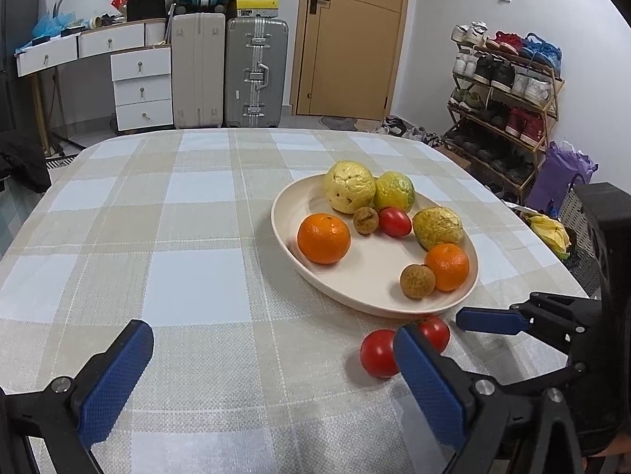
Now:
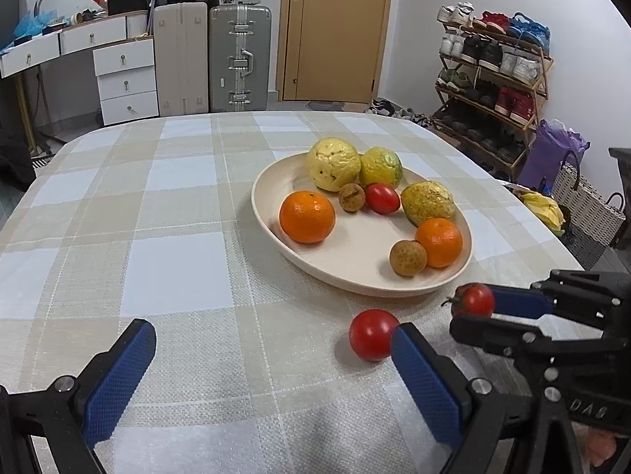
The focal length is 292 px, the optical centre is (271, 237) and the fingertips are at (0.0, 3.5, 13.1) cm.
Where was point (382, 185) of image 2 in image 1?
[395, 209]
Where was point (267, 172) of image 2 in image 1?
[285, 192]
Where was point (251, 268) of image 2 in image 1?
[269, 285]
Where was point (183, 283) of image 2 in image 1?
[202, 297]
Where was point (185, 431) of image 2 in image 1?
[202, 438]
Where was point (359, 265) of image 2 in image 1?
[371, 286]
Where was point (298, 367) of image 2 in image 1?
[311, 380]
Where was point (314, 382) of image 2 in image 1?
[325, 395]
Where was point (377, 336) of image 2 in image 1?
[386, 355]
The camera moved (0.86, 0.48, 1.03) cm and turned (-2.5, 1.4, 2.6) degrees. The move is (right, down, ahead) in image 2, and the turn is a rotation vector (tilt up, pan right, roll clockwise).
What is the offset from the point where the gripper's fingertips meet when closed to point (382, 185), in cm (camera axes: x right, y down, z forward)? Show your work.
Match in image 1: (395, 209)
Lens distortion: small
Without the rotation = (395, 209) rotated by (2.5, -1.4, -2.6) degrees = (386, 191)
Disparity in y = 191 - 185 = 6 px, too small to triangulate
Depth ~ 26.1 cm
Right of the camera ~ 10.6 cm
Down from the camera ~ -4.9 cm
Offset = (right, down, depth) - fingertips = (10.6, -4.9, 26.1) - (0.0, 3.5, 13.1) = (10.6, -8.4, 13.0) cm
Would the fingertips close on that exact spot? no
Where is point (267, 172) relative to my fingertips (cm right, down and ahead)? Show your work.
Match in image 1: (285, 192)
Lens distortion: small
Without the rotation = (285, 192) rotated by (2.5, -1.4, -2.6) degrees = (276, 178)
Disparity in x = 276 - 267 = 9 px, too small to triangulate
Depth ~ 27.4 cm
Right of the camera = (x - centre x) * depth / focal length = (267 - 271) * 27.4 / 292 = -0.4 cm
Down from the camera = (y - centre y) * depth / focal length = (172 - 237) * 27.4 / 292 = -6.1 cm
Offset = (right, down, depth) - fingertips = (-0.4, -6.1, 27.4) - (0.0, 3.5, 13.1) = (-0.4, -9.6, 14.3) cm
Would the fingertips close on that exact spot? no
